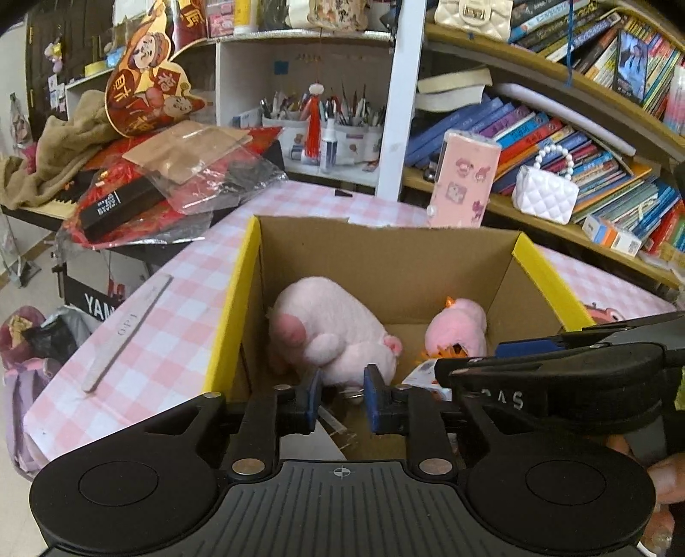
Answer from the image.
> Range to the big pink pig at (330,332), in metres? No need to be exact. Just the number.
0.22
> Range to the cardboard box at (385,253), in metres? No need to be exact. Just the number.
0.26
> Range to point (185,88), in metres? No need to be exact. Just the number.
0.53
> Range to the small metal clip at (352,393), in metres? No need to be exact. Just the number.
0.23
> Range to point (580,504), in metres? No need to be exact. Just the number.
0.04
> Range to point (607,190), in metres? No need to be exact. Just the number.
0.46
